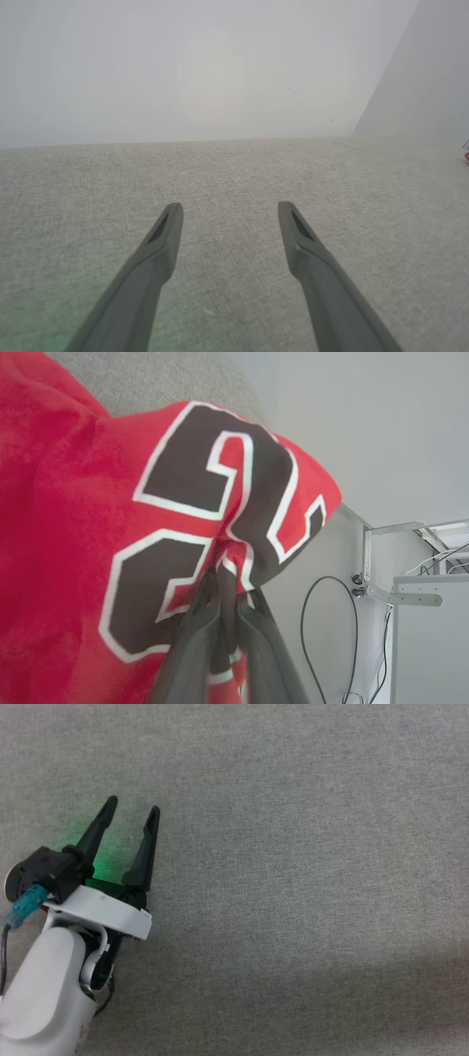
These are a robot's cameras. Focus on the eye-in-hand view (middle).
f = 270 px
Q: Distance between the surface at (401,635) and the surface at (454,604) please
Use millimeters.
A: 183
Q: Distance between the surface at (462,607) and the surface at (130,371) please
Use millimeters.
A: 1019
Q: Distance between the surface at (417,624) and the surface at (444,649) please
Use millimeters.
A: 93
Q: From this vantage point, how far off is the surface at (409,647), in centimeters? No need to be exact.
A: 83
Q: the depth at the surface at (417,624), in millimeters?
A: 843
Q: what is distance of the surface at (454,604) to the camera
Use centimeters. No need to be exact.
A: 80
